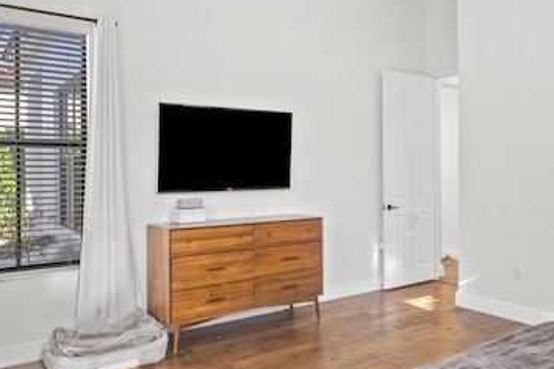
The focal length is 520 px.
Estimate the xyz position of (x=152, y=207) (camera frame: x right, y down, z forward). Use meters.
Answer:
(-0.92, 0.17, 4.11)

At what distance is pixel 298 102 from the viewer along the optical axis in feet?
15.8

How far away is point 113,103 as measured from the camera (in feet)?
12.5

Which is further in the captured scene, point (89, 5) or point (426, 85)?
point (426, 85)

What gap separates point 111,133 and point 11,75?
2.24 feet

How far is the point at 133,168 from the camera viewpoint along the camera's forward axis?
403 centimetres

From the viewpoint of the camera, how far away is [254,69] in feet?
15.0

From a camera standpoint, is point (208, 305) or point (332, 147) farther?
point (332, 147)

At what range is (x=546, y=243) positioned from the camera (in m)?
3.90

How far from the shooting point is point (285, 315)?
458cm

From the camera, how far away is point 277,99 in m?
4.71

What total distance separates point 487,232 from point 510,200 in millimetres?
366

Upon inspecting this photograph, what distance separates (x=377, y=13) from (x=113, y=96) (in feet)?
9.60

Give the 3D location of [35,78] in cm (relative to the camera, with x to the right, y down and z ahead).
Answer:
(-158, -70, 370)

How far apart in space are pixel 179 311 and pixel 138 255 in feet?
1.94

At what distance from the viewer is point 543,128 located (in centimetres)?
391

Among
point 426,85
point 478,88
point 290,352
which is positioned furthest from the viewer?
point 426,85

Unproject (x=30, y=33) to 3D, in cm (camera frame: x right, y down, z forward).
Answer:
(-160, -99, 368)

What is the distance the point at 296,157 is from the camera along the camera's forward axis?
4.81 metres

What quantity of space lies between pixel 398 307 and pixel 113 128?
2.83 m

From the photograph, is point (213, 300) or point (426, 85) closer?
point (213, 300)

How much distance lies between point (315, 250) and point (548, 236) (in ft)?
6.17

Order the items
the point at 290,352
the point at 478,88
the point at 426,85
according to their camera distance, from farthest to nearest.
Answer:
the point at 426,85 > the point at 478,88 > the point at 290,352
